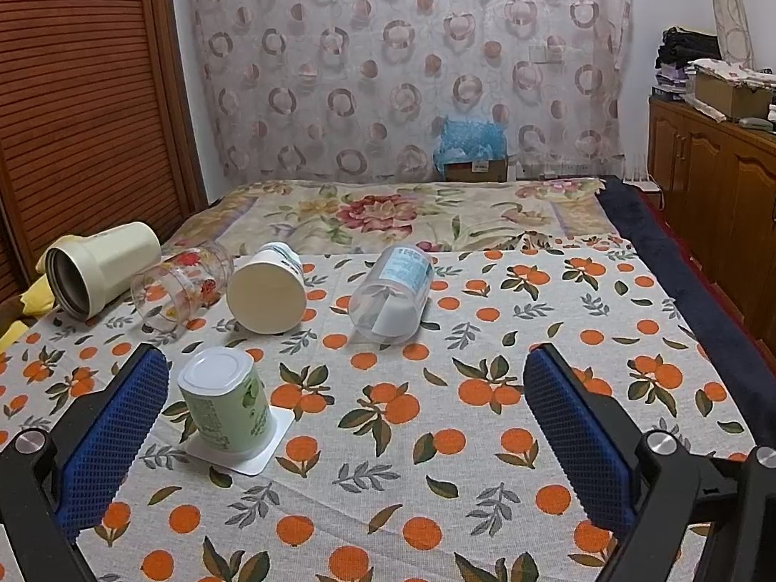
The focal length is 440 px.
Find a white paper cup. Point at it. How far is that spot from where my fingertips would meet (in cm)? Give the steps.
Where the fingertips would meet: pixel (349, 347), depth ≈ 12.9 cm
White paper cup: pixel (266, 288), depth ≈ 37.4 cm
Forward = object depth − fingertip depth = 37.4 − 12.9 = 24.5 cm
Right of the fingertips ≈ -6.9 cm
Down from the fingertips ≈ 1.7 cm
Straight-line distance = √(forward² + right² + down²) = √(24.5² + (-6.9)² + 1.7²) = 25.5 cm
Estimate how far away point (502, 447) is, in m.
0.24
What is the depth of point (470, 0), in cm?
188.7
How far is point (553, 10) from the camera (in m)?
1.78
